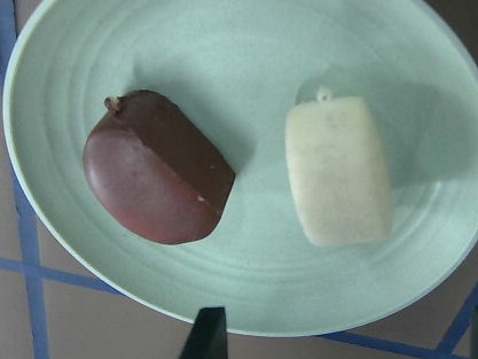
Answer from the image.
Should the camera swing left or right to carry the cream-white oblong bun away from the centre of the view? left
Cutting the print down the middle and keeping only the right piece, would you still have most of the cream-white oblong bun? yes
